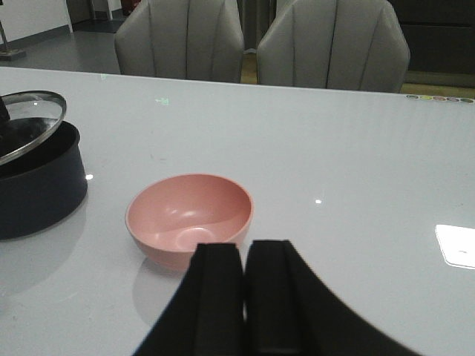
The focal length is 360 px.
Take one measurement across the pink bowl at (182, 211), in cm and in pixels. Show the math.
Actual size ≈ 13.3 cm
Edge pixels: (135, 241), (247, 192)
Size in pixels = √((247 - 135)² + (241 - 192)²) = 122 px
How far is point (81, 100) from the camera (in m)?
0.811
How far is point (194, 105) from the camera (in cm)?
78.2
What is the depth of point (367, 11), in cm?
115.8
